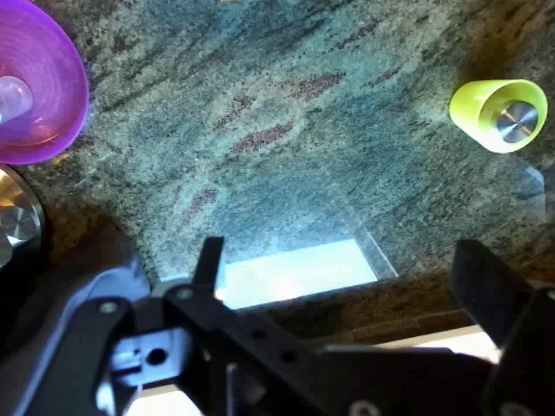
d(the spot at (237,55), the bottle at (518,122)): 309 millimeters
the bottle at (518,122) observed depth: 452 millimeters
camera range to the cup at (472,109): 482 millimeters
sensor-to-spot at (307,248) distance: 595 millimeters
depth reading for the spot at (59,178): 518 millimeters
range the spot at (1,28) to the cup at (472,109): 521 millimeters
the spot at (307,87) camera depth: 508 millimeters
